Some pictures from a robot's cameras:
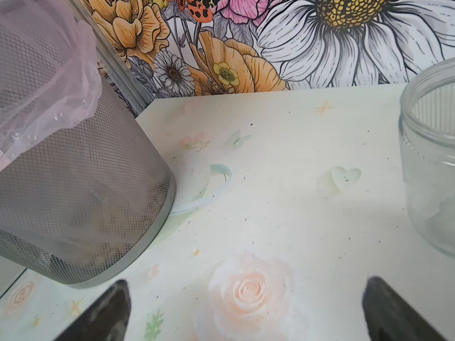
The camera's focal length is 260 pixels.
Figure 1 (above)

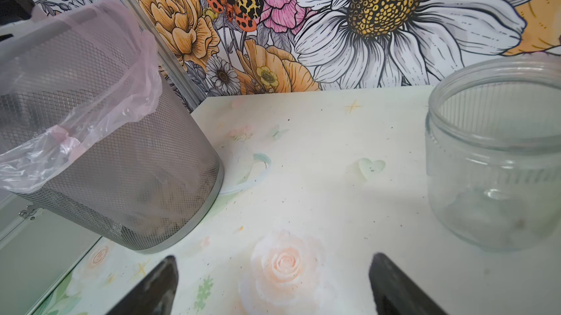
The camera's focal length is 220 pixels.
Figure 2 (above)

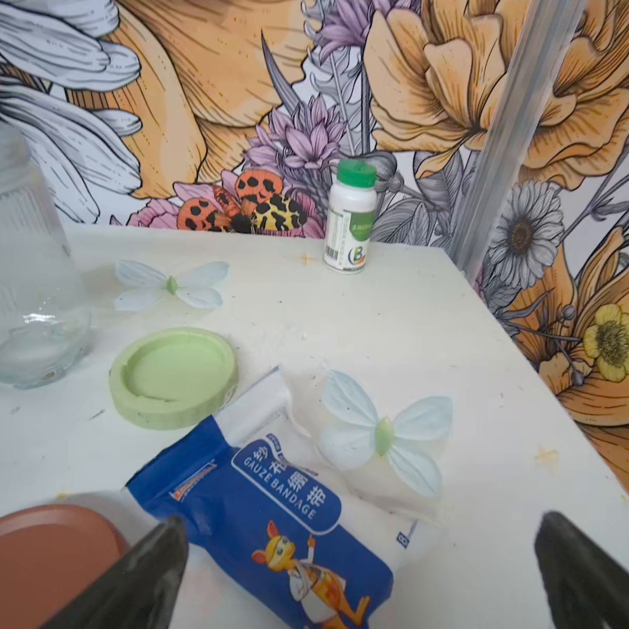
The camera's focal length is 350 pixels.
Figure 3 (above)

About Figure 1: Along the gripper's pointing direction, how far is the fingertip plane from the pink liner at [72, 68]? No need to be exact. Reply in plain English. 21 cm in the pointing direction.
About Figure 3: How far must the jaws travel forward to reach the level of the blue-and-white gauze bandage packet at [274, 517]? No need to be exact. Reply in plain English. Around 5 cm forward.
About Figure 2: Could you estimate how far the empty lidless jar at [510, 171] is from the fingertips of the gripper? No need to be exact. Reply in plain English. The empty lidless jar at [510, 171] is 13 cm away.
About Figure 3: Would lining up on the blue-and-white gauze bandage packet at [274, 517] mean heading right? no
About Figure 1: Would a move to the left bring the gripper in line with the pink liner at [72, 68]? yes
